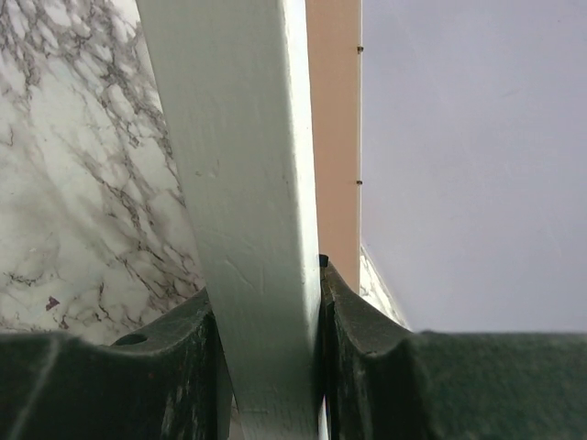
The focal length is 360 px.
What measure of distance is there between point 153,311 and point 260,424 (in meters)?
0.216

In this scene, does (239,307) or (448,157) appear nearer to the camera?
(239,307)

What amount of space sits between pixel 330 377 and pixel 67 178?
10.71 inches

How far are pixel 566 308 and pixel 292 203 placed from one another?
2.393 ft

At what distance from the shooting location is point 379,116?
0.611 m

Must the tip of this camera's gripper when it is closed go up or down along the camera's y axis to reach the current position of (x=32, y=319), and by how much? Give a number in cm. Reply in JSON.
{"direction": "down", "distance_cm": 4.3}

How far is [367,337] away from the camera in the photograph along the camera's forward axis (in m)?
0.072

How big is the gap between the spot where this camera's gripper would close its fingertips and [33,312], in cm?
18.7

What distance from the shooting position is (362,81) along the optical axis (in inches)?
23.58

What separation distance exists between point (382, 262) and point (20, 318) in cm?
60.1

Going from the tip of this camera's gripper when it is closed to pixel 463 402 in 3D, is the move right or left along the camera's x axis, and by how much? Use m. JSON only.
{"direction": "right", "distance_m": 0.020}

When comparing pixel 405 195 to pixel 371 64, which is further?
pixel 405 195

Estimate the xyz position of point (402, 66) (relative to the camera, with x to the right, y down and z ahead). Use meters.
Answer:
(0.168, -0.249, 0.568)

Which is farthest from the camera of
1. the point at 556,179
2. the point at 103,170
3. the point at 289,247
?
the point at 556,179

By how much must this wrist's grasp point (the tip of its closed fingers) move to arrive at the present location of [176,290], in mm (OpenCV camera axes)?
(-102, 41, 174)

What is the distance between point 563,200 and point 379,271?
0.331 metres

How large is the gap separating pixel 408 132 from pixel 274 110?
0.583m

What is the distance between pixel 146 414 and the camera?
58 mm

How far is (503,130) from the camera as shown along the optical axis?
1.798ft

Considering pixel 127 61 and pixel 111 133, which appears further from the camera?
pixel 127 61

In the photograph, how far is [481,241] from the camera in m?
0.626

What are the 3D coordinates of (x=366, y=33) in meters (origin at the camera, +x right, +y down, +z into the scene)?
(0.112, -0.302, 0.569)

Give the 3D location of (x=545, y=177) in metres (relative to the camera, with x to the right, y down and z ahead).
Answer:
(0.385, -0.070, 0.549)

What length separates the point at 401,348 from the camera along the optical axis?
1.58 inches

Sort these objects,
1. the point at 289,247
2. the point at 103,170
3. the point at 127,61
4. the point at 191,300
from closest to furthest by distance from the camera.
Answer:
the point at 289,247
the point at 191,300
the point at 103,170
the point at 127,61

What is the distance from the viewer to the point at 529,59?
0.501 meters

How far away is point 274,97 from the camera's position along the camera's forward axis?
6.7 centimetres
